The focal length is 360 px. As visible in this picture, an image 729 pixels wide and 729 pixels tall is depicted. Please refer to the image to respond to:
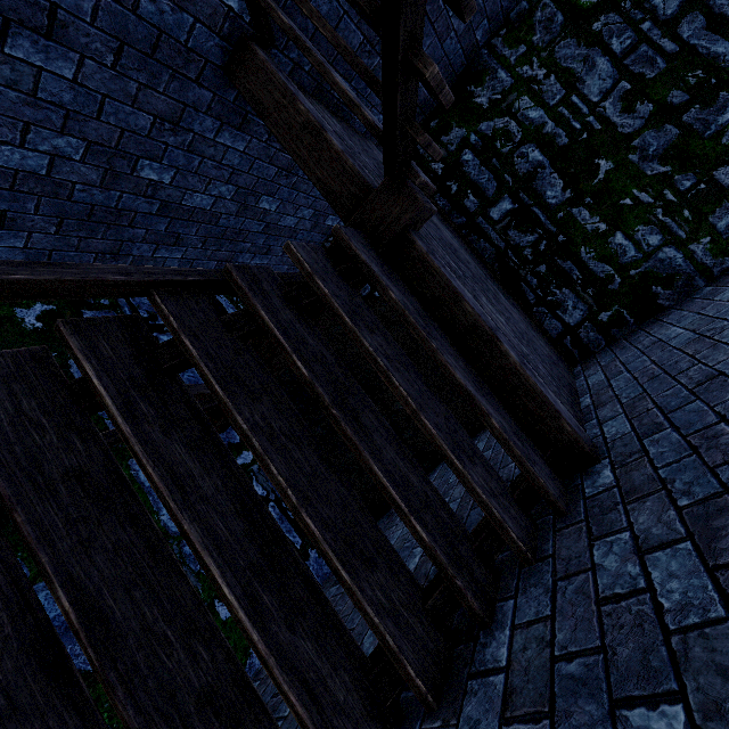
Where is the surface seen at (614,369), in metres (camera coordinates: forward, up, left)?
(3.67, -0.05, -2.51)

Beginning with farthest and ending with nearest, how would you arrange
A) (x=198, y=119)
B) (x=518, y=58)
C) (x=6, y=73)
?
(x=518, y=58), (x=198, y=119), (x=6, y=73)

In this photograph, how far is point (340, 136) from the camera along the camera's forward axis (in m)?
3.28

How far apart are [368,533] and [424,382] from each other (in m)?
0.91

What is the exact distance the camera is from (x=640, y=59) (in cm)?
407

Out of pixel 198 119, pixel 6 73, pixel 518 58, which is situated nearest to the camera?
pixel 6 73

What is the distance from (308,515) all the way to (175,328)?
1035 millimetres

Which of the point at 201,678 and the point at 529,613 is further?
the point at 529,613

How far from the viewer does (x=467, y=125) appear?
4.97 metres

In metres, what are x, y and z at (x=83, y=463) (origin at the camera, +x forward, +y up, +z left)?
(1.43, -0.39, 1.10)

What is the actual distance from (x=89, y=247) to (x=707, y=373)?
5.14 m

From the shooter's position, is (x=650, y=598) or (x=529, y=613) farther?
(x=529, y=613)

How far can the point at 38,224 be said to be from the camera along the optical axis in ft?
9.97

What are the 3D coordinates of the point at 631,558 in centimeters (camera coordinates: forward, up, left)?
(144, -77, -106)

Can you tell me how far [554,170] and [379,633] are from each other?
5.30 meters

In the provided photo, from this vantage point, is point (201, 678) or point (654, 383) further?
point (654, 383)

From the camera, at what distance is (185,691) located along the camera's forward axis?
4.03 ft

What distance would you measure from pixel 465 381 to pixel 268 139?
334 centimetres

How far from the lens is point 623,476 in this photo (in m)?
1.96

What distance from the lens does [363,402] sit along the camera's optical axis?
6.59ft

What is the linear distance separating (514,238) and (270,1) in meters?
3.73

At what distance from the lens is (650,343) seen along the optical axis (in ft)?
11.9

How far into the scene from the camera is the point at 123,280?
159cm
